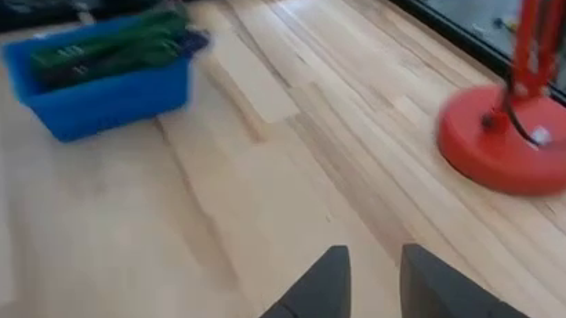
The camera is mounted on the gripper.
the surface at (465, 61) distance to camera (cm) = 55.4
the surface at (86, 150) distance to camera (cm) = 43.7
the surface at (442, 68) distance to camera (cm) = 54.0
est. distance the surface at (243, 78) to the surface at (465, 61) (cm) = 28.0
depth of the surface at (279, 97) (cm) = 49.8
distance camera to the surface at (17, 126) (cm) = 46.6
estimated depth of the surface at (243, 78) (cm) = 52.7
